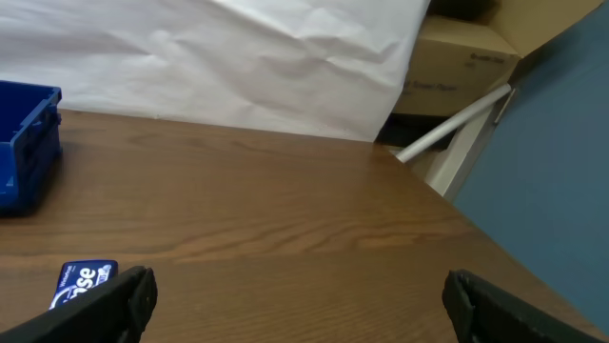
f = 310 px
1. With respect to the picture, does the blue packet head down or up to reach the blue box at (x=30, y=119)?
up
2. Must the blue box at (x=30, y=119) travel right to line up horizontally with the gripper, which stays where it is?
yes
3. Would the blue packet need to move right or left in this photo to end up aligned with the gripper?
right
